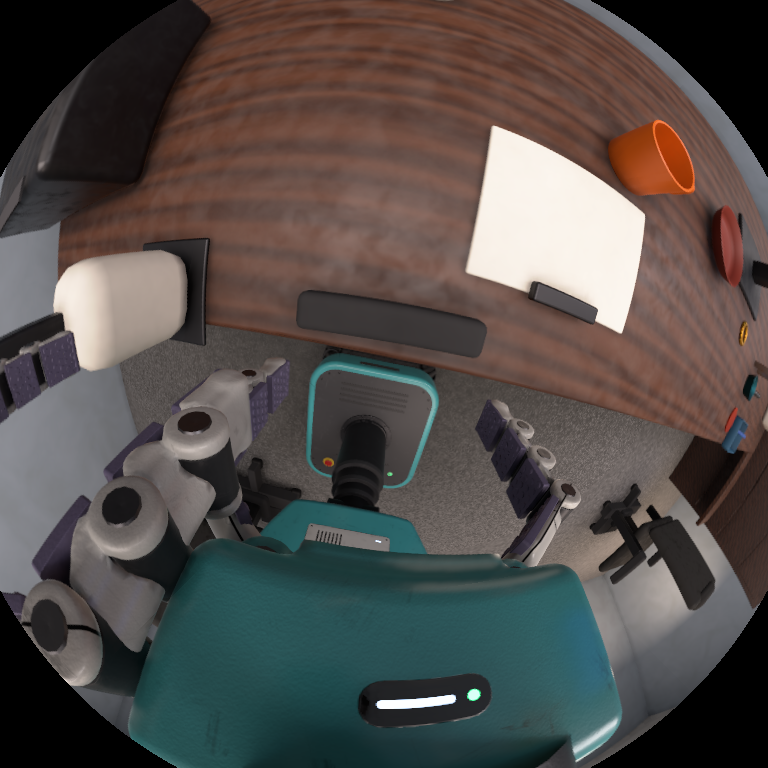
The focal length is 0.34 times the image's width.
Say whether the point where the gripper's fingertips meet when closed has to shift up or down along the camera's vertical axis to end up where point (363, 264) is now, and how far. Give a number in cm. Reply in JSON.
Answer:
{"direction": "up", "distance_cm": 14.6}

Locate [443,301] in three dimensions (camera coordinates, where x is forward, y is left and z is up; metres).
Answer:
(0.297, -0.071, 0.098)

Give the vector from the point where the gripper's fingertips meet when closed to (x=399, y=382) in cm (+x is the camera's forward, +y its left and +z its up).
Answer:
(74.4, -5.0, 1.2)

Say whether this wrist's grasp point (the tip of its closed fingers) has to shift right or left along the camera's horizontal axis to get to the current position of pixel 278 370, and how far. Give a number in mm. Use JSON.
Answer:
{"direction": "left", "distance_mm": 56}

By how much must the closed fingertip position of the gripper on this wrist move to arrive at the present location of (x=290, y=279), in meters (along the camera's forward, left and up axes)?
(0.143, 0.118, 0.136)

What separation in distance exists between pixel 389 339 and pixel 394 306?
3.7cm

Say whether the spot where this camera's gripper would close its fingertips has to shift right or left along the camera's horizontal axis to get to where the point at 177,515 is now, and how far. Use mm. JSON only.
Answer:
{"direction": "left", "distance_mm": 38}

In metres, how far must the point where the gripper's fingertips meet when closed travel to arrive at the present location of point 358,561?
0.112

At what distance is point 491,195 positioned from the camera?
23.0cm

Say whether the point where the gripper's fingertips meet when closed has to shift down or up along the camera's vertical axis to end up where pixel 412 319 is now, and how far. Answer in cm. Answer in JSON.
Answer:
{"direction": "up", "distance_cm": 7.6}

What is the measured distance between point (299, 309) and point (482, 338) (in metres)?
0.208

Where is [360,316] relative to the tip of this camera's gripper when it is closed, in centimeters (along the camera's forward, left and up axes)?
(12.6, 2.8, 8.0)

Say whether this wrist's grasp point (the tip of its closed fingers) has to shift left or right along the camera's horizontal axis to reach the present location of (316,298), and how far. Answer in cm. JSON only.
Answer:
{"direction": "left", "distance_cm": 7.6}

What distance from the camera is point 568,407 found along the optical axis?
1.168m

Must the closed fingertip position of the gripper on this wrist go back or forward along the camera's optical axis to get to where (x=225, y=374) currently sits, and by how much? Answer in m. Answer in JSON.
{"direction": "back", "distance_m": 0.087}

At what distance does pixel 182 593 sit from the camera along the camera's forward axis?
0.073 feet

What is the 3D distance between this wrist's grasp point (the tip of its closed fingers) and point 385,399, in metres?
0.775

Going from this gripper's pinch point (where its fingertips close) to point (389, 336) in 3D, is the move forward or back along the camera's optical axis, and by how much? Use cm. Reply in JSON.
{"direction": "forward", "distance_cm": 13.4}

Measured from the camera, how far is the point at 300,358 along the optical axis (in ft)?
3.703

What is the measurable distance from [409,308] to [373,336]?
50mm
